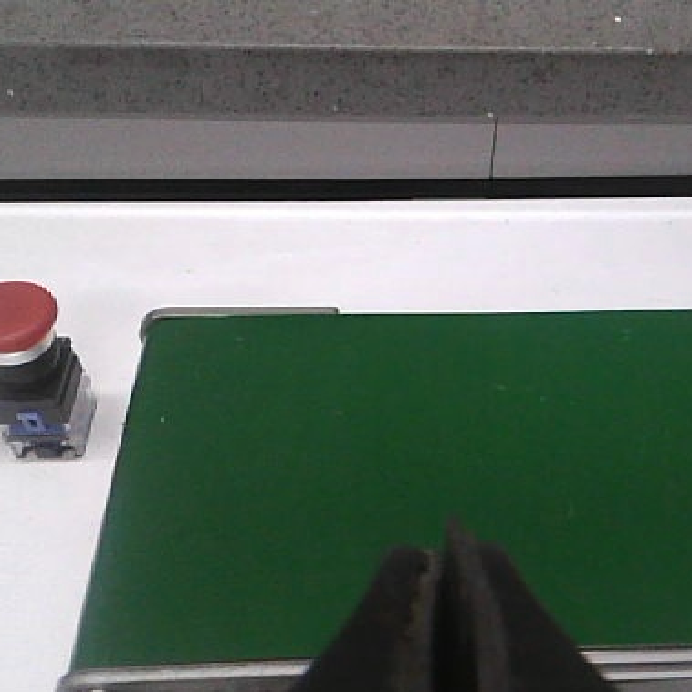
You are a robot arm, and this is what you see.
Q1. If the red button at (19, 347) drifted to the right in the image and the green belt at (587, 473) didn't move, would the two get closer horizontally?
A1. yes

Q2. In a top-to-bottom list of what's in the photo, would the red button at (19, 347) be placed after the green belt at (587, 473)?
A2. no

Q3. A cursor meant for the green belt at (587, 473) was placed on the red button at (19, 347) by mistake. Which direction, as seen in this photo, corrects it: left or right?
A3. right

